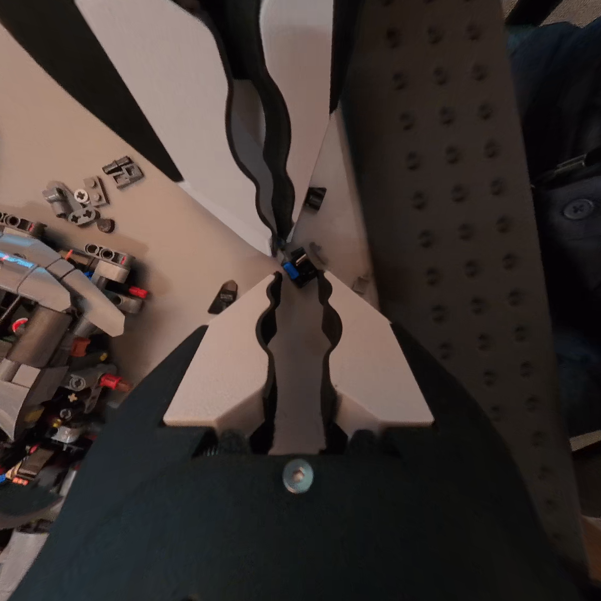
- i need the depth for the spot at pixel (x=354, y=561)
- 3.9 centimeters
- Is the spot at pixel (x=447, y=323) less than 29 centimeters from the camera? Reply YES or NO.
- YES
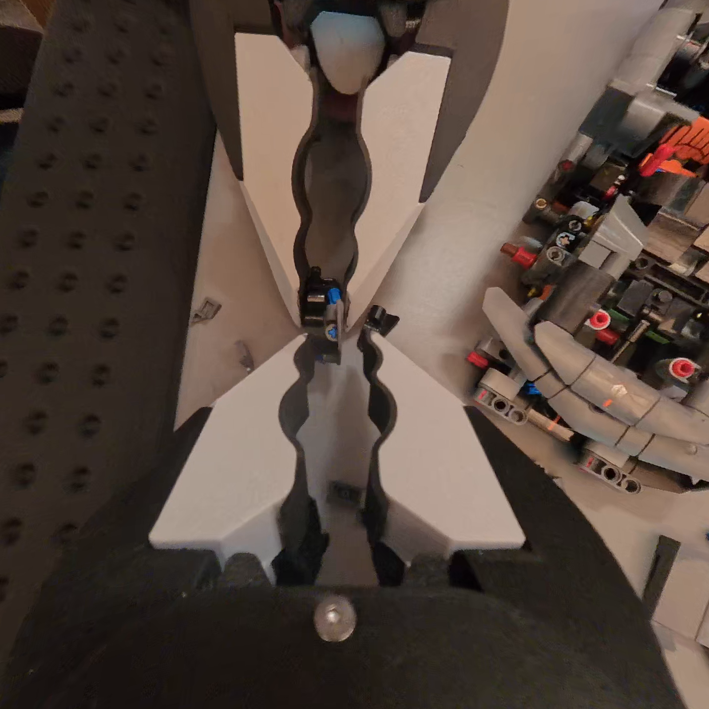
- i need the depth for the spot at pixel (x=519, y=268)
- 18.6 centimeters
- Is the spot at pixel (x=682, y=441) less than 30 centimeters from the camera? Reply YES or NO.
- YES
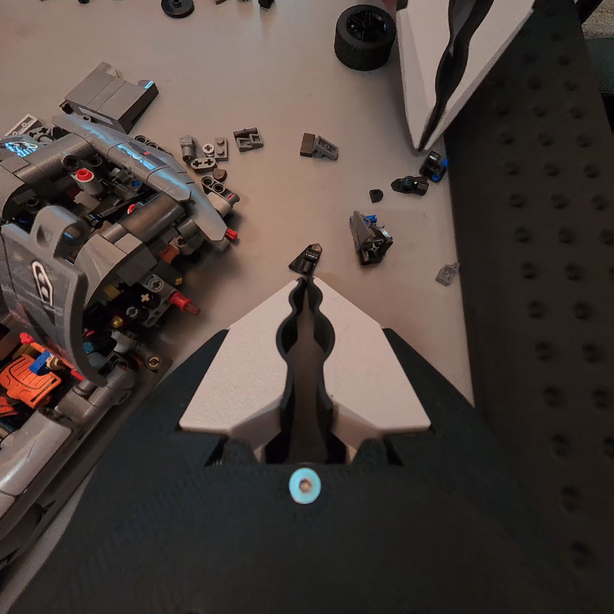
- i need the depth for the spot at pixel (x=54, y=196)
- 12.0 centimeters
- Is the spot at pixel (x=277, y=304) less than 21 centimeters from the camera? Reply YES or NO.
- YES
